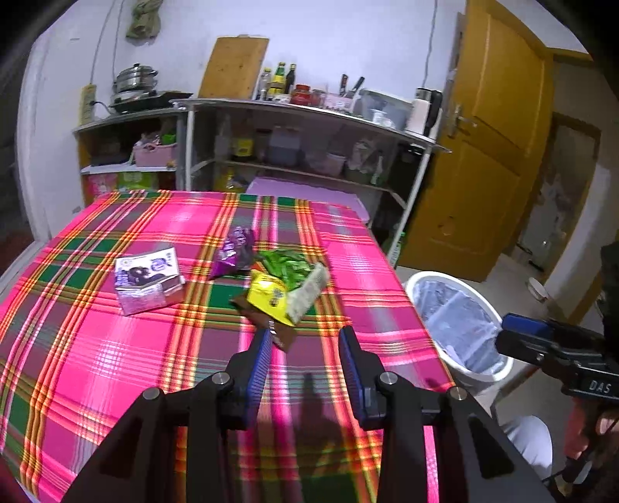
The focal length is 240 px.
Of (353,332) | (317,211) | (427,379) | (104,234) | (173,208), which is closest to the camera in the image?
(353,332)

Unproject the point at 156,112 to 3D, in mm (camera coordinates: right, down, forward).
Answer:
(-621, -654, 666)

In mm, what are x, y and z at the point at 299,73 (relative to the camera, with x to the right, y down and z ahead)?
(-42, -1063, 958)

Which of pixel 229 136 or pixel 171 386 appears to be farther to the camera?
pixel 229 136

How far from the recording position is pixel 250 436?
0.446 feet

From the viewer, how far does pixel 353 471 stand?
0.404ft

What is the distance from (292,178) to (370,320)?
1112mm

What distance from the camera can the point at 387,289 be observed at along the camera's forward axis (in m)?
0.301

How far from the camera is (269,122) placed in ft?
3.448

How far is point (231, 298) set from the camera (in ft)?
0.785

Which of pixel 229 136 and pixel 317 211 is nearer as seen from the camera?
pixel 317 211

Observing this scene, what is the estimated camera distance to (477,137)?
84.3cm

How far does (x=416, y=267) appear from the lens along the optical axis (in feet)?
4.323

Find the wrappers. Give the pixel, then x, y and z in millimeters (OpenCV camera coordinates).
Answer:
[280, 290], at (-25, 19, 224)

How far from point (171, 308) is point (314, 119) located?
1270 mm

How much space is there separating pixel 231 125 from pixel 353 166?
2.212 feet

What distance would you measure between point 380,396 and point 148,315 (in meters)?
0.221

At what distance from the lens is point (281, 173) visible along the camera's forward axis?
47.22 inches
